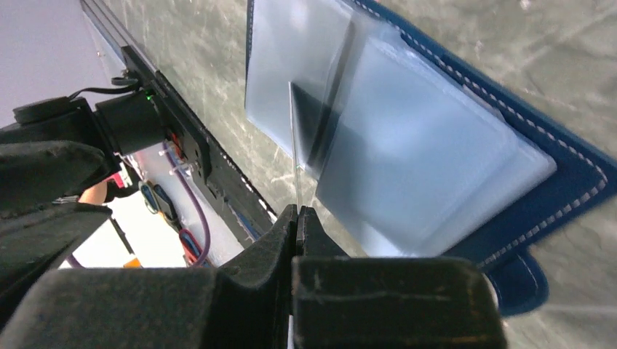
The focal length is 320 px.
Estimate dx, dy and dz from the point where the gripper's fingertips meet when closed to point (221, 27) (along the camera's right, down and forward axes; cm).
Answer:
(-5.4, -11.2, 5.3)

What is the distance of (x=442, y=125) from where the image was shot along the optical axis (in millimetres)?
100

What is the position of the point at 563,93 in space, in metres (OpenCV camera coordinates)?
(0.065, -0.021, 0.082)

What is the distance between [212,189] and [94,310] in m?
0.340

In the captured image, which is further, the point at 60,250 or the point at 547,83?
the point at 60,250

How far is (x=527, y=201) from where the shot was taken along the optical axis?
97 millimetres

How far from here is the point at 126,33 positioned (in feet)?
1.255

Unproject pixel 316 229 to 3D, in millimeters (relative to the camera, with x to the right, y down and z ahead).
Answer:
(1, 19, 109)

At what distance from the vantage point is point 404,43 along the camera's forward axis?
0.339ft

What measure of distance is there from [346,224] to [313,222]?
0.059 metres

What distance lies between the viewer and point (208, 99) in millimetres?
272

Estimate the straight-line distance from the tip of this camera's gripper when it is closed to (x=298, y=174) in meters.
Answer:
0.057

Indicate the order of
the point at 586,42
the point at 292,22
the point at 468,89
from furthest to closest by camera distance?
1. the point at 292,22
2. the point at 468,89
3. the point at 586,42

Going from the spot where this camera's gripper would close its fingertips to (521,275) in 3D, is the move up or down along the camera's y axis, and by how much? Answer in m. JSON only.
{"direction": "down", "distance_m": 0.017}

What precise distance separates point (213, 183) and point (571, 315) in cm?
31.5

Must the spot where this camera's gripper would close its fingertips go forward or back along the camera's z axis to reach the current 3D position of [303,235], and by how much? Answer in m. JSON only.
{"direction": "back", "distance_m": 0.046}

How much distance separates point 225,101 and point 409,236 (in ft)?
0.582

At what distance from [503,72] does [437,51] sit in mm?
20

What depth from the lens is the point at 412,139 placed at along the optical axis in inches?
4.37

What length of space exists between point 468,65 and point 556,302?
0.284ft

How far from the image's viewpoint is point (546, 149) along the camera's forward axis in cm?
8.7

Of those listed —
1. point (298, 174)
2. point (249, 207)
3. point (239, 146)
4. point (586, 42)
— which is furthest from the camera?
point (249, 207)

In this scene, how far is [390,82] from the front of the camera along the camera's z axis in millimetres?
108

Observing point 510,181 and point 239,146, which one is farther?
point 239,146

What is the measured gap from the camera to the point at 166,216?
2.261 ft

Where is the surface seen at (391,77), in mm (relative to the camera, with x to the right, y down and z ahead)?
(26, -33, 107)

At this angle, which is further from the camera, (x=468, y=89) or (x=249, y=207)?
(x=249, y=207)
